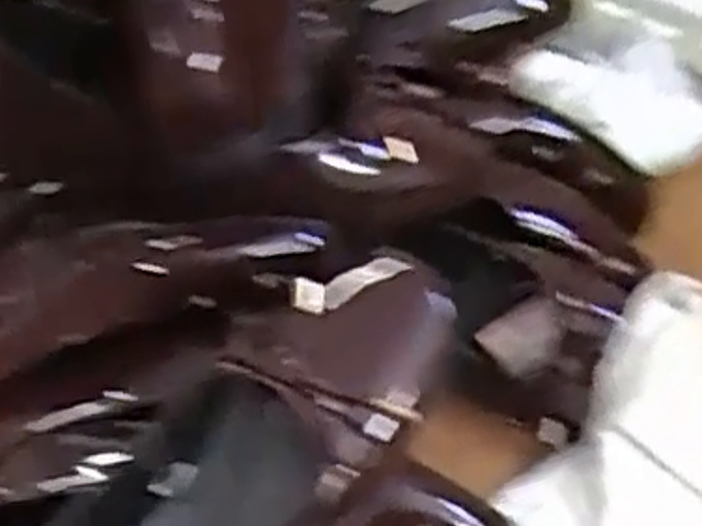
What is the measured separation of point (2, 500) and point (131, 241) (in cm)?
13.4

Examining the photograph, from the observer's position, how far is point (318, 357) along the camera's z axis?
0.467 meters

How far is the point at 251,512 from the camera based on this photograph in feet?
1.494

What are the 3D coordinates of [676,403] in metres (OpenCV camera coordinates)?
(0.145, 0.063, 0.523)

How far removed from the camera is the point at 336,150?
0.529 meters

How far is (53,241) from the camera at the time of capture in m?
0.556

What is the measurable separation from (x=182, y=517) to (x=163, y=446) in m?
0.030

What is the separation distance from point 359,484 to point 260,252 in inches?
4.82

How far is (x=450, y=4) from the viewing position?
0.618 metres

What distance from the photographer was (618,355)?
0.533 meters

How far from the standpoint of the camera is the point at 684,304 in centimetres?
56.5

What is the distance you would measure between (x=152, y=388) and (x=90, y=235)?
0.089m

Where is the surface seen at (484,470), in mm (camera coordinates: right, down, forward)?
(69, 108, 595)

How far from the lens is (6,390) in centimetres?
51.4

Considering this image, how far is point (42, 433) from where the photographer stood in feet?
1.662

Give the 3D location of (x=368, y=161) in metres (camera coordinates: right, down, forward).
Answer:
(0.008, -0.047, 0.540)

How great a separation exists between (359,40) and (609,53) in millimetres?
240

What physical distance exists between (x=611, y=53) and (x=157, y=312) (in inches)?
15.77
